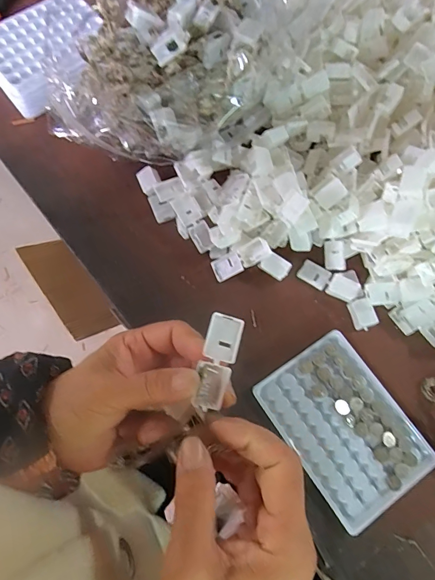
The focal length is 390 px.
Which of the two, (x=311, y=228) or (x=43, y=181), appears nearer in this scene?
(x=311, y=228)

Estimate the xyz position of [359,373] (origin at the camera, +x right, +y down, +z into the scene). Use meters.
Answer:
(0.124, 0.073, 0.335)

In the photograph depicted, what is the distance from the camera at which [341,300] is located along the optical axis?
359mm

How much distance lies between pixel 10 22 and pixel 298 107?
0.32m

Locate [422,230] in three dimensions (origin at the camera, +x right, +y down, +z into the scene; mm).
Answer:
(172, -50, 323)

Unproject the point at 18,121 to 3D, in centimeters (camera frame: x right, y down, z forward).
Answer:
(-21.2, -18.0, 41.1)

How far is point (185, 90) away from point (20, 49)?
20.5cm

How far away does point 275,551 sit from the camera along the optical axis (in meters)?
0.18

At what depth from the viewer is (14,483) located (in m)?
0.23

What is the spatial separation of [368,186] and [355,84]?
109mm

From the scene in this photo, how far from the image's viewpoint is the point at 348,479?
1.006 feet

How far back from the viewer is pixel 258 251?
1.131ft

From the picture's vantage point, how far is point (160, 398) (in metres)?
0.22

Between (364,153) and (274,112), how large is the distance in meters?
0.10

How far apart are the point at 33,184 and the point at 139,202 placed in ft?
0.36

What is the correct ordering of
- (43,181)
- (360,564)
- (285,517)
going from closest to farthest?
(285,517)
(360,564)
(43,181)

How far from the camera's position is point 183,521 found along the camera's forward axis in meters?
0.19

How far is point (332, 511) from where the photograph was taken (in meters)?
0.30

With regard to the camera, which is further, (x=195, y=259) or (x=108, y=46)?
(x=195, y=259)

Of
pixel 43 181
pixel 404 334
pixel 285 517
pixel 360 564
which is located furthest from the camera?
pixel 43 181

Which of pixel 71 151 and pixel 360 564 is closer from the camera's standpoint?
pixel 360 564

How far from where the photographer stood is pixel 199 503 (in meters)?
0.19

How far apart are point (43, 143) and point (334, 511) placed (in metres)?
0.44
